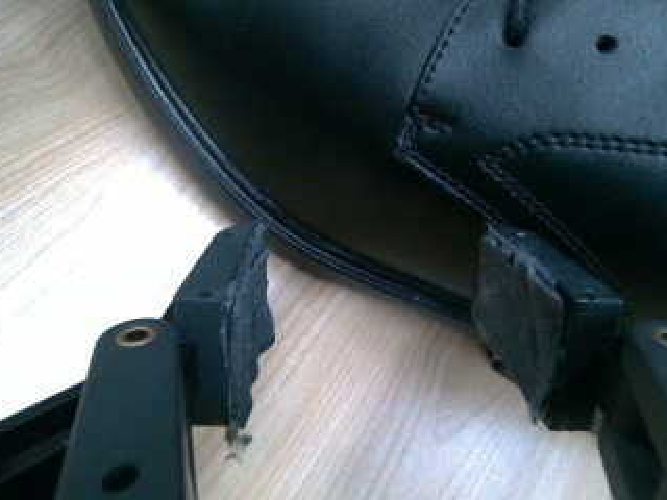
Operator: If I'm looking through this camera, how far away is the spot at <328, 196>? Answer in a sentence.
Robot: The z-distance from the camera to the spot at <328, 196> is 11.2 cm.
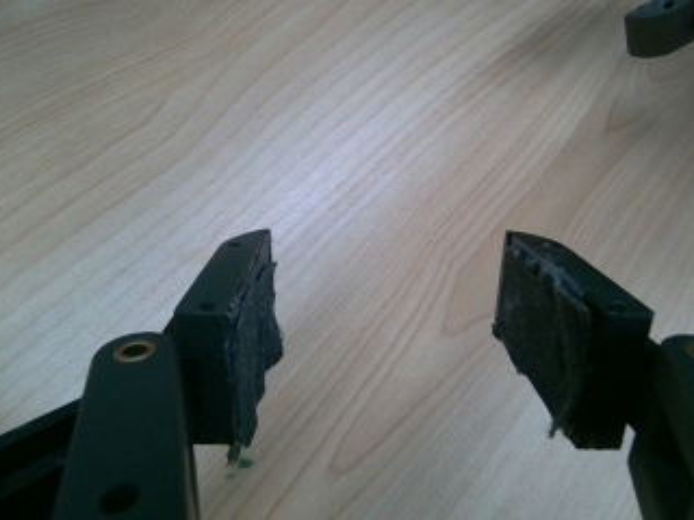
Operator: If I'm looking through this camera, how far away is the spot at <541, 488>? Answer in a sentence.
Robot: The z-distance from the camera to the spot at <541, 488> is 15.2 cm.
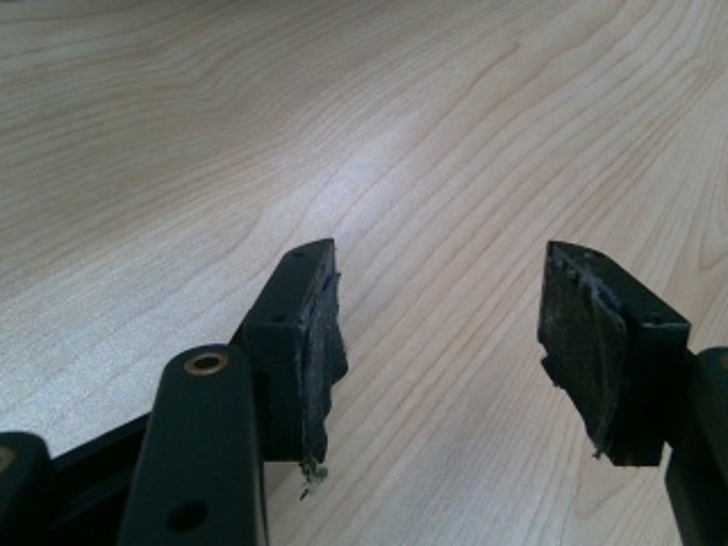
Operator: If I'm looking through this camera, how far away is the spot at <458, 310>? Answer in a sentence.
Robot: The z-distance from the camera to the spot at <458, 310> is 15.7 cm.
